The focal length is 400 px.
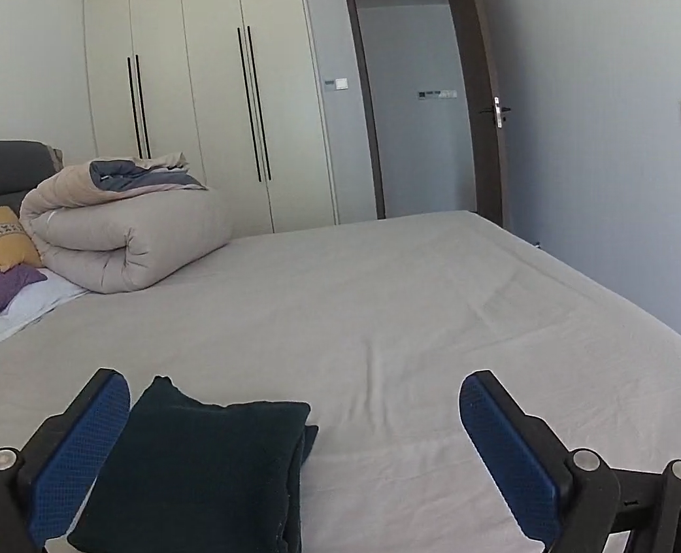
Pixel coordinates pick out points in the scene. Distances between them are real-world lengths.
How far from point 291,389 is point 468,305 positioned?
1.290 ft

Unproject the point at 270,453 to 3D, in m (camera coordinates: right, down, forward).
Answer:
(-0.072, 0.193, 0.410)

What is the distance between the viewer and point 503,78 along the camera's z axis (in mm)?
2053

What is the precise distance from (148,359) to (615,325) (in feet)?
2.77

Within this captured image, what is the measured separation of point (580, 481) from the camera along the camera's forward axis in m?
0.07

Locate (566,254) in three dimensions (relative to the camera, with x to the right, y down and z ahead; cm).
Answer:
(111.0, -9.8, 177.9)

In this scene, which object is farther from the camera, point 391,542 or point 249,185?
point 249,185

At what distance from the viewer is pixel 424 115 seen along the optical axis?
3.29 meters

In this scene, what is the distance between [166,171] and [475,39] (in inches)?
72.81

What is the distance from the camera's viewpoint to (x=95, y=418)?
3.34 inches

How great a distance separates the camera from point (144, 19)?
192.1cm

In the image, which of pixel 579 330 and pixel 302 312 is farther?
pixel 302 312

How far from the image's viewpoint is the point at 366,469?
1.379 feet

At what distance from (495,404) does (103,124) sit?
2699 millimetres

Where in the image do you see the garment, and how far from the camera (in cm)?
[200, 484], 37.8 cm

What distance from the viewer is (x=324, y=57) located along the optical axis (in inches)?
94.36

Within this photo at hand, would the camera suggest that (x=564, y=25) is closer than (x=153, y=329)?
No

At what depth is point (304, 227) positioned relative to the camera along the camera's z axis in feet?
7.90
